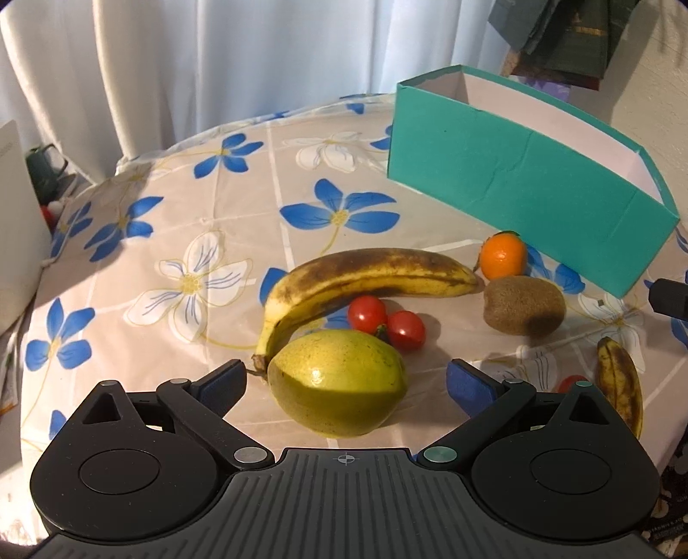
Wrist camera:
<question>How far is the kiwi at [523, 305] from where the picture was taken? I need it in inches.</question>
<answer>7.8</answer>
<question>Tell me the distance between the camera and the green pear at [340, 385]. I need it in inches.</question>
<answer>5.5</answer>
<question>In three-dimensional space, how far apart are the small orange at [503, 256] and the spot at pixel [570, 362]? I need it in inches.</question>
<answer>4.0</answer>
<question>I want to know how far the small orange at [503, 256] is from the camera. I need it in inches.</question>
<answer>8.8</answer>
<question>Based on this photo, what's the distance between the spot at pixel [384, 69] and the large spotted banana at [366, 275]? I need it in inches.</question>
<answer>20.4</answer>
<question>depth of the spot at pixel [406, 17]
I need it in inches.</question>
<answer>17.2</answer>
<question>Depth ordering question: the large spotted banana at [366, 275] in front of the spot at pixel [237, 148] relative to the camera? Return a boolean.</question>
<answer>true</answer>
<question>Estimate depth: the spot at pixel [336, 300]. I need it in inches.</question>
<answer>8.6</answer>
